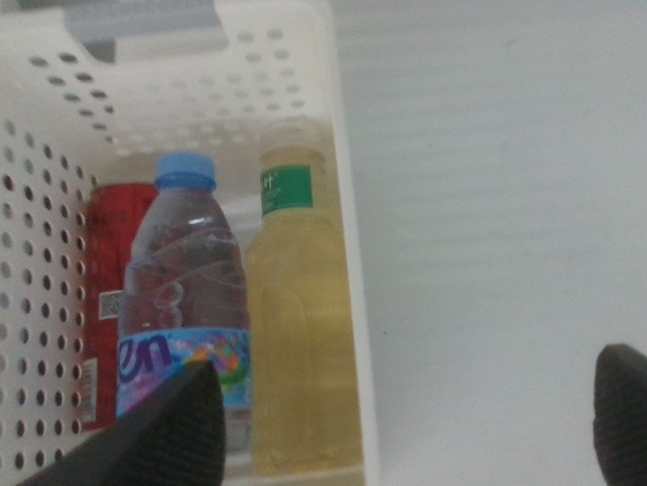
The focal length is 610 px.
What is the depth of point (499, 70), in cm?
45.9
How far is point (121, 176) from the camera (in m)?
0.405
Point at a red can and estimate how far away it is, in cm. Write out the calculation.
Pixel: (120, 201)
Endpoints: (81, 420), (125, 184)
Span in the image = sqrt((125 - 81)^2 + (420 - 184)^2) = 240 px
Physical span ≈ 13.8 cm
Depth = focal length * physical span / span in the image = 610 * 13.8 / 240 = 35.1 cm
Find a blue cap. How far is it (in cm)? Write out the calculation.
Pixel: (183, 168)
Endpoints: (157, 169), (213, 172)
Span in the image = sqrt((213 - 157)^2 + (172 - 169)^2) = 56 px
Physical span ≈ 2.9 cm
Depth = focal length * physical span / span in the image = 610 * 2.9 / 56 = 31.6 cm
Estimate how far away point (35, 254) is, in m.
0.322
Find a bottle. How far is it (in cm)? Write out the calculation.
Pixel: (183, 312)
Endpoints: (123, 301), (245, 301)
Span in the image = 245 - 123 = 122 px
Physical span ≈ 6.1 cm
Depth = focal length * physical span / span in the image = 610 * 6.1 / 122 = 30.5 cm
